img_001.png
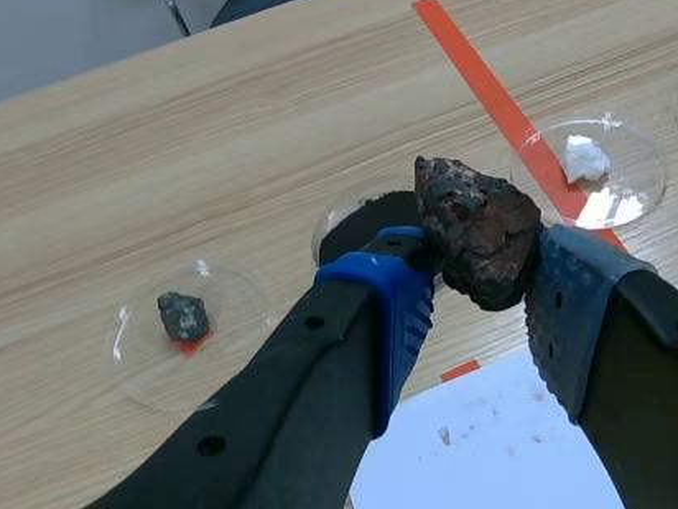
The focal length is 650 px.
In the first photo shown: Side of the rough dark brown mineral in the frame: right.
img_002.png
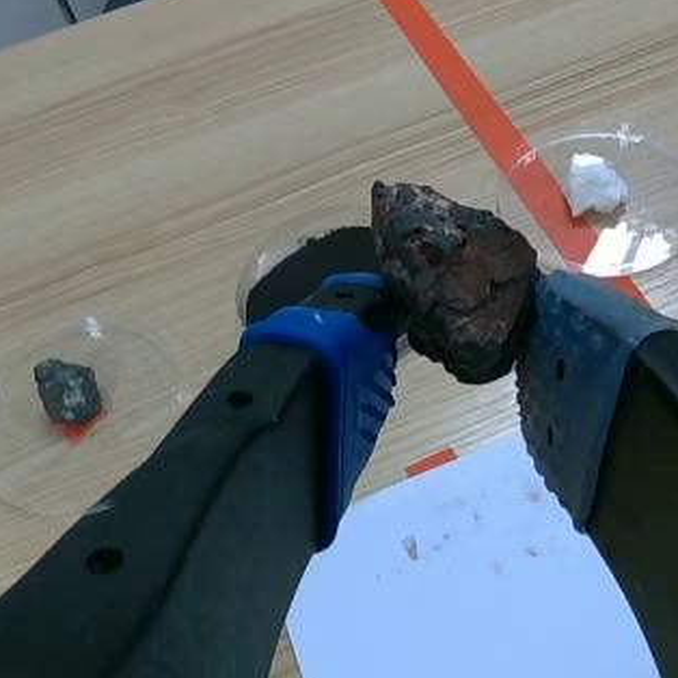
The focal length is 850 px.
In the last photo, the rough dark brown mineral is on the right.
